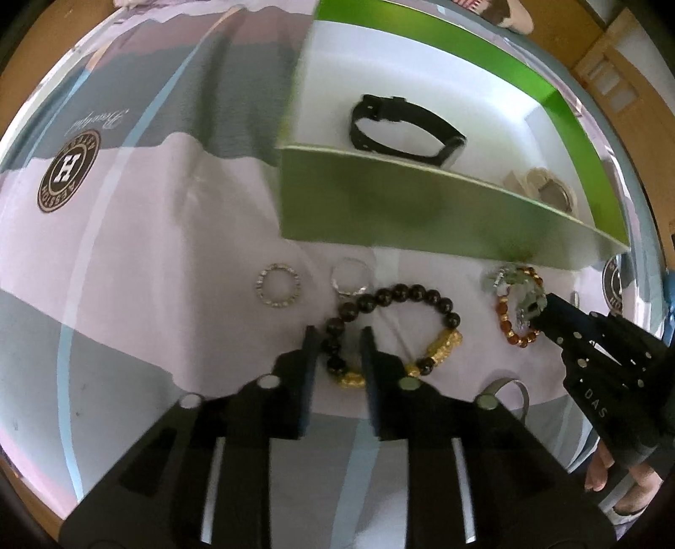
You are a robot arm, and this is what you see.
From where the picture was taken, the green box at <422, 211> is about 10 centimetres away.
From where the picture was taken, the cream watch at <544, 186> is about 16 centimetres away.
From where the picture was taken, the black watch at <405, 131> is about 17 centimetres away.
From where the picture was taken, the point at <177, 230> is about 11 centimetres away.
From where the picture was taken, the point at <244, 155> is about 14 centimetres away.
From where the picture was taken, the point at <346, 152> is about 7 centimetres away.
